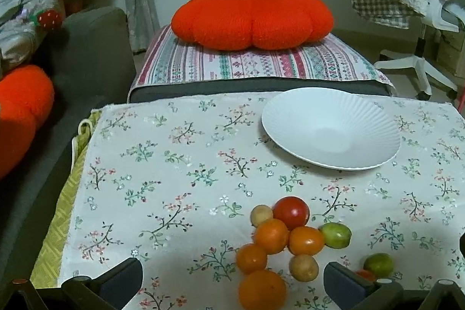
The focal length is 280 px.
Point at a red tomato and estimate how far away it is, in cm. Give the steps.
Location: (291, 210)
Edges: (278, 201), (306, 223)
Apparent size = √((306 - 278)² + (223 - 201)²) = 36 px
True size ≈ 3.8 cm
Depth = focal length · true size / apparent size = 280 · 3.8 / 36 = 29.6 cm
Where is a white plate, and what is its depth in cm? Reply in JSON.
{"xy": [329, 128], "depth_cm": 43.1}
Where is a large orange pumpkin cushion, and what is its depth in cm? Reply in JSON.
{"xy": [276, 19], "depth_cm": 45.1}
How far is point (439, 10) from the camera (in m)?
0.770
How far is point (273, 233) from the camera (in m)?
0.279
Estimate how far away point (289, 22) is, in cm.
45.2
